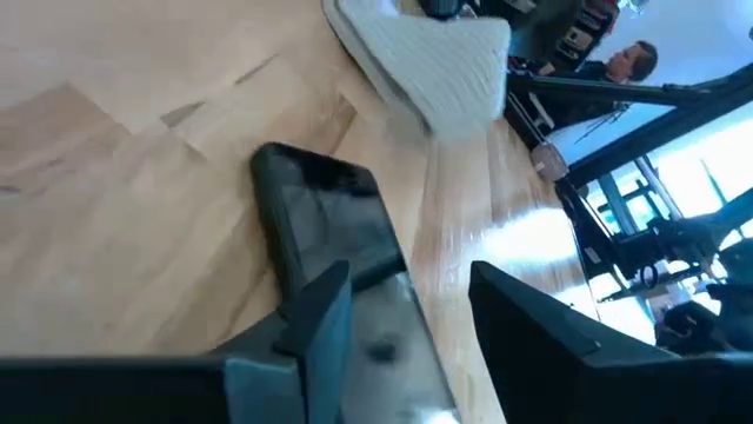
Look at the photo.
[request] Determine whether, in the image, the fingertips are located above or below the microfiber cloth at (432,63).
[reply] Below
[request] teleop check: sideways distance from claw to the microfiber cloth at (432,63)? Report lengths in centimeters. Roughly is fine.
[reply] Right 3 centimeters
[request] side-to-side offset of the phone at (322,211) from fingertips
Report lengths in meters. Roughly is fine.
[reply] Left 0.03 meters
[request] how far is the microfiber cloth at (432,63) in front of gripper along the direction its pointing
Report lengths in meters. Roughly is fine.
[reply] 0.20 meters
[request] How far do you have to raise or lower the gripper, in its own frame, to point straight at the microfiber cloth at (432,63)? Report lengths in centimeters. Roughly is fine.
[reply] Up 7 centimeters
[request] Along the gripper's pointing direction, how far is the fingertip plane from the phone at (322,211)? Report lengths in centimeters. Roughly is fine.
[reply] 5 centimeters
